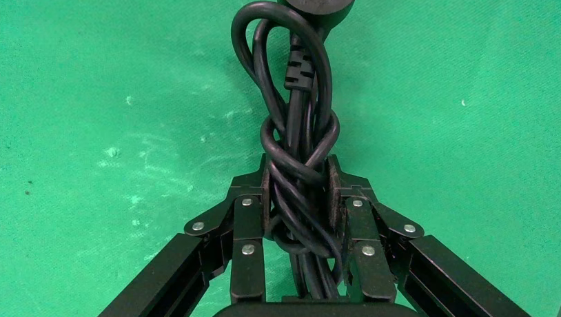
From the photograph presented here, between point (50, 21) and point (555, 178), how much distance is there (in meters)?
0.268

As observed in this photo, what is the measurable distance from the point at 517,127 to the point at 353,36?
0.102m

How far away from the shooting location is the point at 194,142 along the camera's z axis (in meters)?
0.146

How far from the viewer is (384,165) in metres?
0.156

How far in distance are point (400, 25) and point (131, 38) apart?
0.123m

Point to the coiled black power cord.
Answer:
(298, 142)

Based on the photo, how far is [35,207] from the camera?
0.146 metres

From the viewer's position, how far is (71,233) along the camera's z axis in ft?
0.497

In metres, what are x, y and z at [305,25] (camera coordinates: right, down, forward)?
(0.009, -0.050, 0.113)

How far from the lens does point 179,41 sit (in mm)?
135

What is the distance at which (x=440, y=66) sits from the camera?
0.146 m

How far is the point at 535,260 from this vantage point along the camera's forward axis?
180 mm

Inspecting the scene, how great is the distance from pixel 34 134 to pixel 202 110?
79 mm

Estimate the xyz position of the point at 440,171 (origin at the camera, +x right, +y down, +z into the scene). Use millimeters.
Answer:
(86, 7, 160)

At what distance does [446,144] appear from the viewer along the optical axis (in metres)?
0.156
